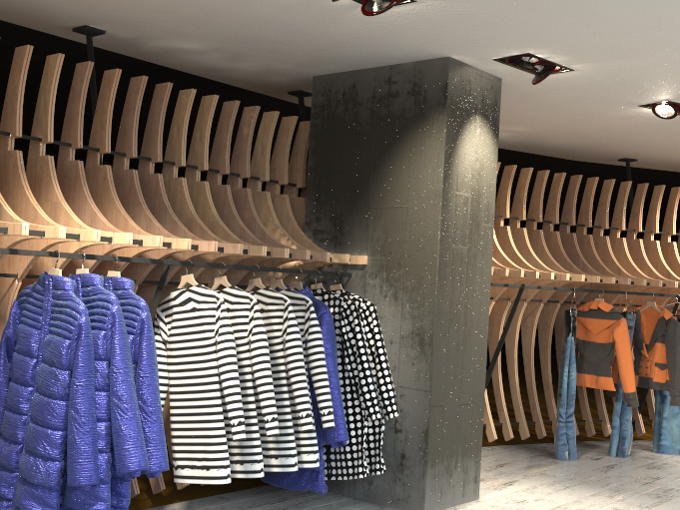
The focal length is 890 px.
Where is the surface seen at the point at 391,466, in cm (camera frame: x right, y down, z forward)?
(32, 132, 547)

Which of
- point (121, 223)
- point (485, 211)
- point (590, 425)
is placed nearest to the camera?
point (121, 223)

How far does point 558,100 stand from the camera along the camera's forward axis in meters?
6.41

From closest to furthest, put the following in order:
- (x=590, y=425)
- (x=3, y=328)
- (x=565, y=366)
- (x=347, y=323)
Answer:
(x=3, y=328) < (x=347, y=323) < (x=565, y=366) < (x=590, y=425)

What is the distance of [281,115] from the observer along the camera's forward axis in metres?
8.28

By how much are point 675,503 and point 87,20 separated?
4863 millimetres

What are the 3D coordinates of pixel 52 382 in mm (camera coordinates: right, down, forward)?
(-1282, 571, 3949)

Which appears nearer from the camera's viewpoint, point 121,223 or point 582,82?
point 121,223

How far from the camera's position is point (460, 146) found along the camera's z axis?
18.1 ft

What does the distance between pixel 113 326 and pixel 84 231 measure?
0.50 m

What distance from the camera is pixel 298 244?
19.1 feet

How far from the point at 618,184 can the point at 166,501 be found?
837 cm

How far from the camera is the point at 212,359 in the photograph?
4.52 m

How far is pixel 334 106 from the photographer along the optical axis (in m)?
5.96

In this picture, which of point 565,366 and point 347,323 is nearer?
point 347,323

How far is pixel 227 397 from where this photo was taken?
14.4ft

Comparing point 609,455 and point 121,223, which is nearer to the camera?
point 121,223

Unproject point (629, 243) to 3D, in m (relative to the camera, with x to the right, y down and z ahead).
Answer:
(2.87, -0.12, 8.74)

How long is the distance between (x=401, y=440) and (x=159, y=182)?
2156 millimetres

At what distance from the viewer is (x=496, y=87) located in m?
5.82

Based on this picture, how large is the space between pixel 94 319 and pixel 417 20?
2.27 m

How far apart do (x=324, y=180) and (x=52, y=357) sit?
2531mm

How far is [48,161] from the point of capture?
476cm
